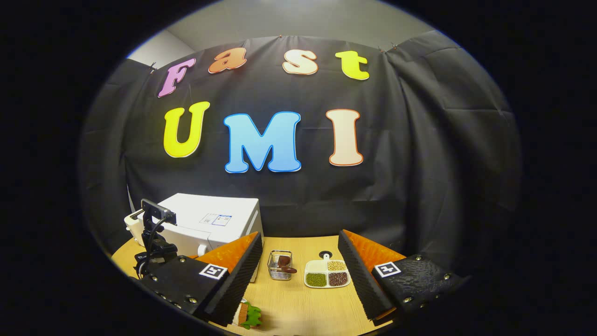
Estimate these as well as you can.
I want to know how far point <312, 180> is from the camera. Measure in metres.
0.666 metres.
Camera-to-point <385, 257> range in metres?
0.079 metres.
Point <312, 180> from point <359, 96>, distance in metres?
0.556 metres.
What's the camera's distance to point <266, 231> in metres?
0.658 metres.
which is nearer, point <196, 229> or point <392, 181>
Point <196, 229>.
